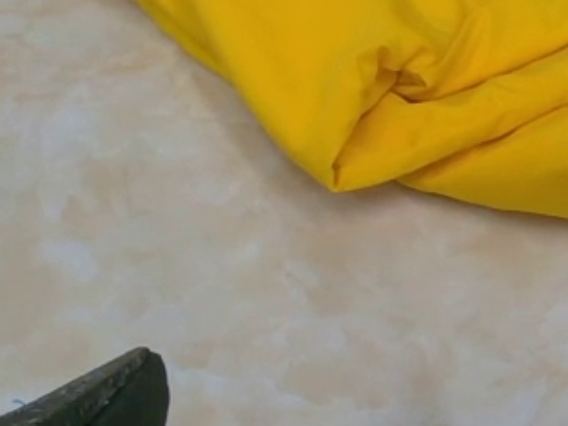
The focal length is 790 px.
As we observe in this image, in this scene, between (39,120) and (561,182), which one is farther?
(39,120)

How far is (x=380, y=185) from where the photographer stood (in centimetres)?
30.4

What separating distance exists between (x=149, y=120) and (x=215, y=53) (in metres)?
0.040

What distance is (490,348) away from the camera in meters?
0.251

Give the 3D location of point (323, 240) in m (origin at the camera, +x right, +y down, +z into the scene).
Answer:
(0.016, 0.010, 0.288)

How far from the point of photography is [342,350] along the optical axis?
25.5cm

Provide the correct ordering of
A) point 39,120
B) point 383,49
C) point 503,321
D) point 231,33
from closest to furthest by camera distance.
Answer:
point 503,321
point 383,49
point 231,33
point 39,120

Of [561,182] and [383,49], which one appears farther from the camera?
[383,49]

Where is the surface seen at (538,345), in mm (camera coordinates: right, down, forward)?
(85, 44, 251)

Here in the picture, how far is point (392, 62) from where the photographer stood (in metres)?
0.286

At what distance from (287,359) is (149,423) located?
0.115 m

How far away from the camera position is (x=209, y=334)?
0.263 metres

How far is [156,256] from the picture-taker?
0.287 meters

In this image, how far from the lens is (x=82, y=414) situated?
115 mm

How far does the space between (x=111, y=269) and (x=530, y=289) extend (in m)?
0.146

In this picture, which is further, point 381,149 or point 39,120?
point 39,120

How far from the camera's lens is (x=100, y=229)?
29.7cm

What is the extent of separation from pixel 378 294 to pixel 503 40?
0.127 meters

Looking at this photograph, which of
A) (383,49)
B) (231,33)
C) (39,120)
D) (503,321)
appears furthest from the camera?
(39,120)

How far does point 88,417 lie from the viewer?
116mm

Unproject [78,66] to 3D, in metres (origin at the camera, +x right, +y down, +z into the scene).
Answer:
(-0.086, -0.063, 0.362)

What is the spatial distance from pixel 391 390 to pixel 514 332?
0.048 metres

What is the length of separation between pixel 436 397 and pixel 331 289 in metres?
0.054
